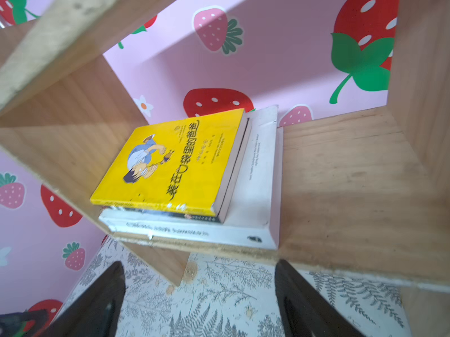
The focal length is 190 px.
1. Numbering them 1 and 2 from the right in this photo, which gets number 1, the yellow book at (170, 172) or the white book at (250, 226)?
the white book
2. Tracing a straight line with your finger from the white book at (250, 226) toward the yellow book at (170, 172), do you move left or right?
left
